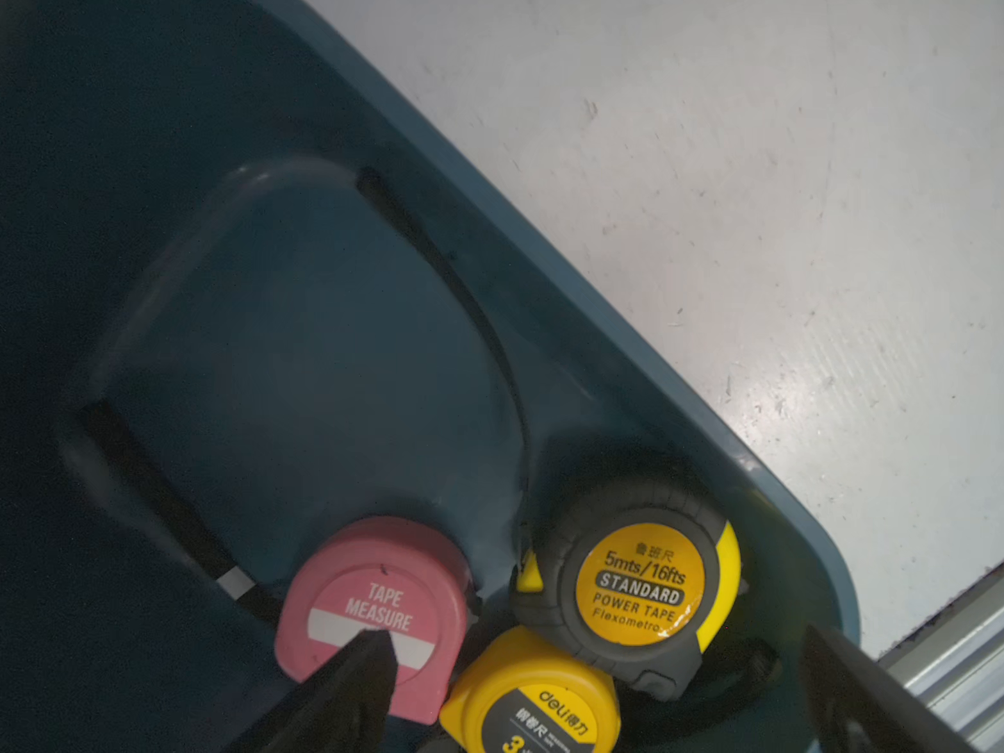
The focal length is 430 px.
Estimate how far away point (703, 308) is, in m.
0.17
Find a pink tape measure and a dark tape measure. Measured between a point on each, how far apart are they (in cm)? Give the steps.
Pink tape measure: at (387, 578), depth ≈ 13.8 cm
Dark tape measure: at (626, 583), depth ≈ 12.9 cm
Offset in the image plane ≈ 7.5 cm
Depth offset = 13.8 − 12.9 = 0.9 cm
Total distance = √(offset in the image plane² + depth offset²) = √(7.5² + 0.9²) = 7.6 cm
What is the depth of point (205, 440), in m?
0.15
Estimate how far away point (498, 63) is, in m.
0.15
